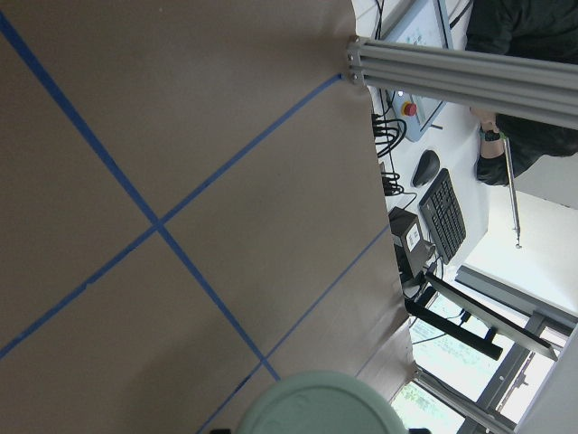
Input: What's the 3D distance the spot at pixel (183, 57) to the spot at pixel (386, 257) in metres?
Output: 0.676 m
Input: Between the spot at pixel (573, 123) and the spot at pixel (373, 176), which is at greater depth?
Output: the spot at pixel (373, 176)
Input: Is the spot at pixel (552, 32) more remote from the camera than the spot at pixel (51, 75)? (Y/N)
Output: Y
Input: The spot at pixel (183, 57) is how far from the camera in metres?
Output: 0.454 m
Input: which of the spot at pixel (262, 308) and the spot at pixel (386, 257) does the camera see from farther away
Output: the spot at pixel (386, 257)
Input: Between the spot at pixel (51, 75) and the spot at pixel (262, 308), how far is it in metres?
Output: 0.475 m
